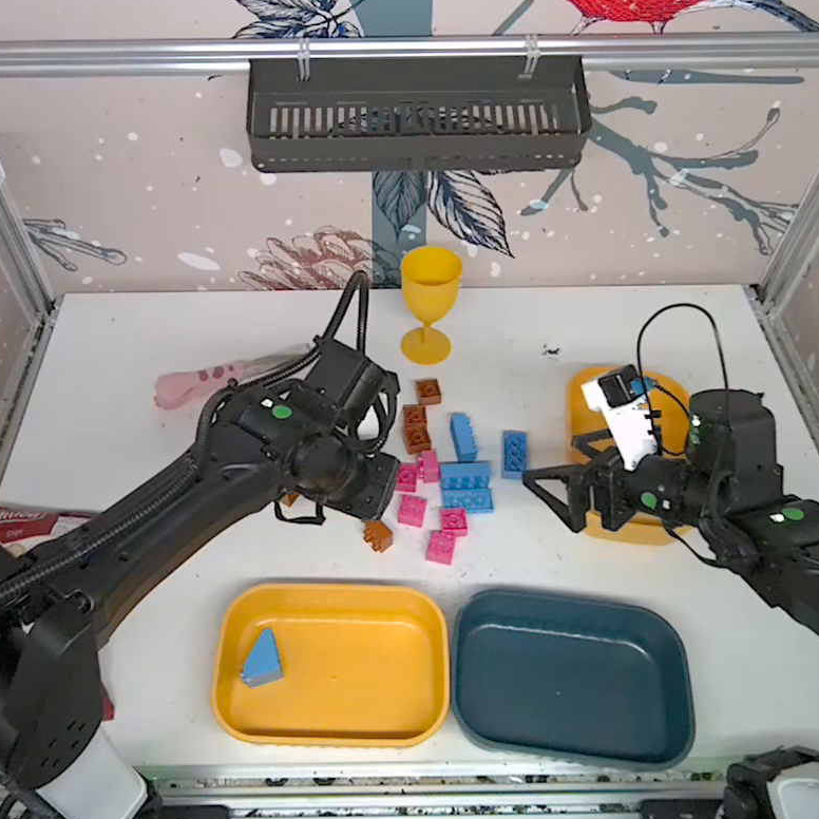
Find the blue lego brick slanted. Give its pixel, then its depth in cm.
(263, 665), 84.4 cm
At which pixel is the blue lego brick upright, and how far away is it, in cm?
(464, 434), 105.6 cm
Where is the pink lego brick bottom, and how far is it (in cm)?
(439, 549), 94.3 cm
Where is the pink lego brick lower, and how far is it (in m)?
(412, 510), 0.976 m
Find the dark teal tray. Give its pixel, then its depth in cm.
(552, 678), 84.6 cm
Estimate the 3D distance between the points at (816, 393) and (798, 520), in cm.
68.1
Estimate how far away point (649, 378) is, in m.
0.708
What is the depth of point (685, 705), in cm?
77.7
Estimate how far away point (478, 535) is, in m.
0.965
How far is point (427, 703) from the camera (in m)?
0.831
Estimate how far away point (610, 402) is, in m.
0.729
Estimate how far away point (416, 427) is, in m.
1.073
